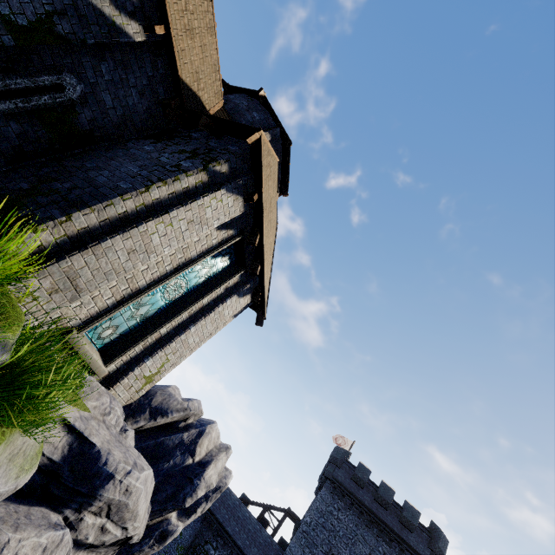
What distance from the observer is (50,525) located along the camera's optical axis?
155 inches

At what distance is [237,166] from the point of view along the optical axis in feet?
23.7

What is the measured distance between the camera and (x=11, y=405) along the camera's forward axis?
3164mm

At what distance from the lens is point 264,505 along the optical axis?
1196 inches

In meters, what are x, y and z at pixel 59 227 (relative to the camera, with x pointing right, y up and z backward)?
(-3.75, 0.86, -4.77)

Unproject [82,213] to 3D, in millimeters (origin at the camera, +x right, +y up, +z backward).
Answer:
(-3480, 1139, -4961)

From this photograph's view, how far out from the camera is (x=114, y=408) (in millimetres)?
6418

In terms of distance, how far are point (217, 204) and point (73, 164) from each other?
331 cm

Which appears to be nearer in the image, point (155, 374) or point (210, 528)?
point (155, 374)

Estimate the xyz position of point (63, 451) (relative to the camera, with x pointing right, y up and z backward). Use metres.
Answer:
(-3.50, -2.85, -4.54)

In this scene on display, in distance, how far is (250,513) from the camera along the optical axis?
1144 inches

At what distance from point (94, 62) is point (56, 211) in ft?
13.6

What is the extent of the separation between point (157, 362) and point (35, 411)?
4949mm

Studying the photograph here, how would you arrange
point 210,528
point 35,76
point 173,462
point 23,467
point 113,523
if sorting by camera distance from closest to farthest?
point 23,467 → point 113,523 → point 35,76 → point 173,462 → point 210,528

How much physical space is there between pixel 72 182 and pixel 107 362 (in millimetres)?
4216

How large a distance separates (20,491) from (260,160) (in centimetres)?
766

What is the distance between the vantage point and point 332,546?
25094 millimetres

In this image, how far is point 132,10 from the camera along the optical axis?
251 inches

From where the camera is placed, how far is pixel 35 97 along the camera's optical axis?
5887mm

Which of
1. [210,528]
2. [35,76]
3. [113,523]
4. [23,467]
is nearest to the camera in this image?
[23,467]

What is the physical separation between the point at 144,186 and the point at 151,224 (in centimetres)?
77

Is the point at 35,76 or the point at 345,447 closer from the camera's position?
the point at 35,76

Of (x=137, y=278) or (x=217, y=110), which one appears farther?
(x=217, y=110)
